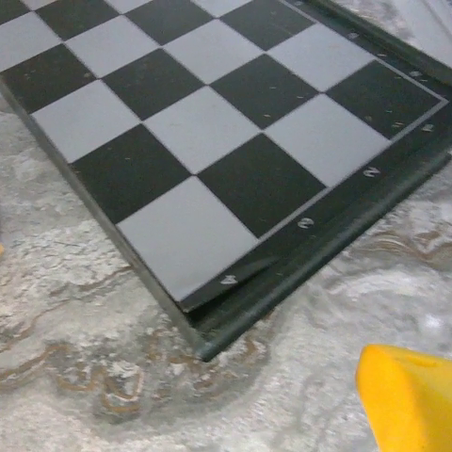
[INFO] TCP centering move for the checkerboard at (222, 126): right by 2.3 cm, up by 4.1 cm
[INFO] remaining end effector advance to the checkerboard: 10.4 cm
